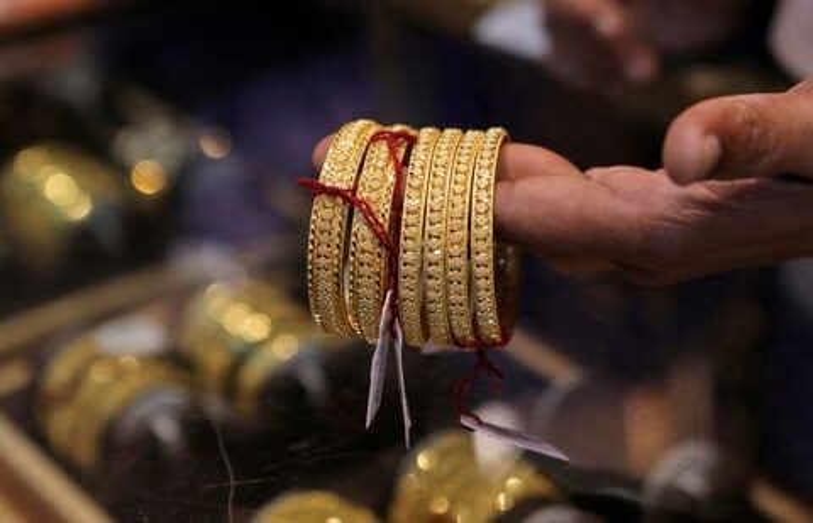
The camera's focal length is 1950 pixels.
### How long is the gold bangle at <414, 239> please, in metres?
It's about 0.062 meters long.

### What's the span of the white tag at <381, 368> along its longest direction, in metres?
That's around 0.047 meters.

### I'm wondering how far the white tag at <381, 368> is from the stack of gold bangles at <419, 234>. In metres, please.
Approximately 0.052 meters.

